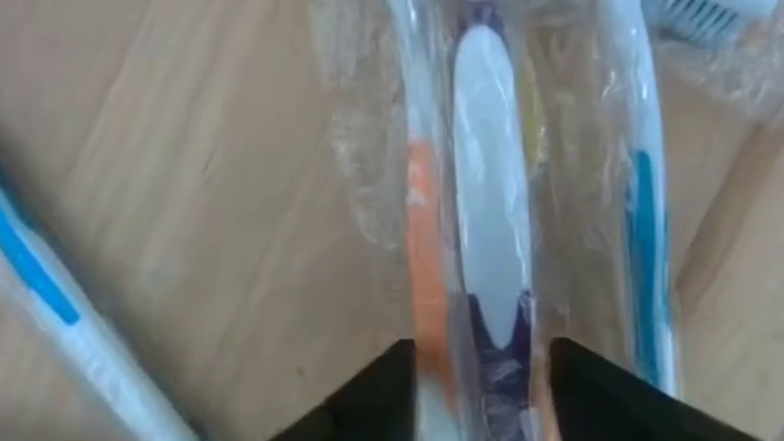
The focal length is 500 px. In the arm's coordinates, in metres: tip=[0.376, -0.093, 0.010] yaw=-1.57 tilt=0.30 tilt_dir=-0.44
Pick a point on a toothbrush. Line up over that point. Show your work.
Toothbrush: pixel (95, 350)
Spot straight below the gripper: (480, 355)
Gap right in the image ≈ -0.084 m
Gap up in the image ≈ 0.002 m
Image right, in the arm's axes = (cos(yaw), sin(yaw)) = (cos(-1.57), sin(-1.57)) = (0.001, -1.000)
Image up, in the arm's axes = (-sin(yaw), cos(yaw)) = (1.000, 0.001)
Move = gap right × image right + gap up × image up = -0.084 × (0.001, -1.000) + 0.002 × (1.000, 0.001) = (0.002, 0.084) m
Goal = tip + move = (0.376, -0.093) + (0.002, 0.084) = (0.378, -0.009) m
Distance to move = √(0.002² + 0.084²) = 0.084 m
Lined up to begin with (within 0.02 m)? 0.084 ≥ 0.02, so no
